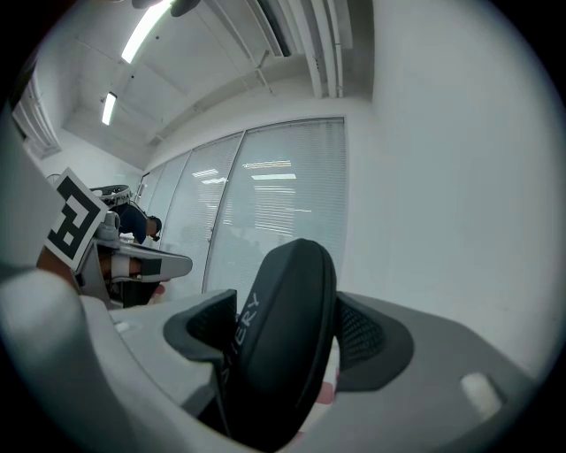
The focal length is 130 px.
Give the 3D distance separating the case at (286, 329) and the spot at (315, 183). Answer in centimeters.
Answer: It comes to 94.8 centimeters.
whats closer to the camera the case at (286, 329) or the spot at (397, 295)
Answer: Looks like the case at (286, 329).
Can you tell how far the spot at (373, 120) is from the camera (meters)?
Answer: Roughly 0.831 meters.
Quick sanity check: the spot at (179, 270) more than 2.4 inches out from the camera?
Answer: Yes
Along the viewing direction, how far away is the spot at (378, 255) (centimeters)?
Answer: 66.6 centimeters from the camera.
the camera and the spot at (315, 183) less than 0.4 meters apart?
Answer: No
